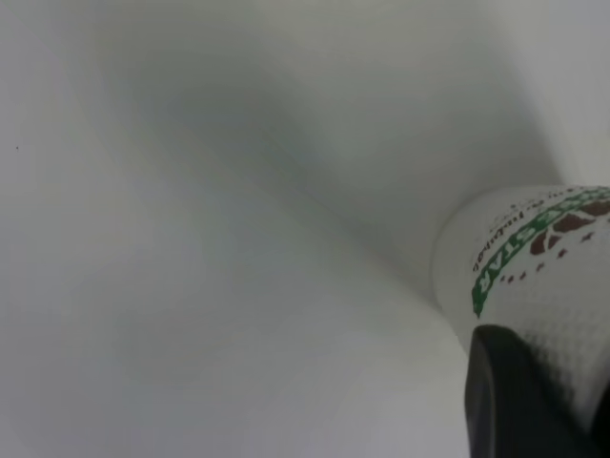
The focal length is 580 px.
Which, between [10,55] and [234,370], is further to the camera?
[234,370]

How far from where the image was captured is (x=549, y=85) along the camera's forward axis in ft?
0.711

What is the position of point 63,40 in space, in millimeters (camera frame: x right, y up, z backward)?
(-84, 66, -199)

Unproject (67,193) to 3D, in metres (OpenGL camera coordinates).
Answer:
(-0.086, 0.015, -0.207)

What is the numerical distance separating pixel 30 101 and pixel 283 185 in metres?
0.091

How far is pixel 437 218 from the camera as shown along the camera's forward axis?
0.728 ft

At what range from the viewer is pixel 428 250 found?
223 mm

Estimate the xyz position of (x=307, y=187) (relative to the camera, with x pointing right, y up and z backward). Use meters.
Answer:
(-0.002, 0.018, -0.215)

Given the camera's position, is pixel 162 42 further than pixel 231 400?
No

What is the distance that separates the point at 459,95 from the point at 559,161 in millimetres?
46

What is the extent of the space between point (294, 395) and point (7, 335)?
10.8cm

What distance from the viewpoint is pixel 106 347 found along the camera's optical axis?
0.218 metres

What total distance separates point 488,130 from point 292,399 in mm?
127

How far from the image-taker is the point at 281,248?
0.218 m

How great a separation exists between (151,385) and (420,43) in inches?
6.33

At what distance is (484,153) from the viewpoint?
219 mm

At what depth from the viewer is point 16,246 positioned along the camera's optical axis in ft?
0.683

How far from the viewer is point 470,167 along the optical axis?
8.64 inches

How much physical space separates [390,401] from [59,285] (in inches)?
5.23

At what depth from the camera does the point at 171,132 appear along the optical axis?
20.7 centimetres

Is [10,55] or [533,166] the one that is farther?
[533,166]
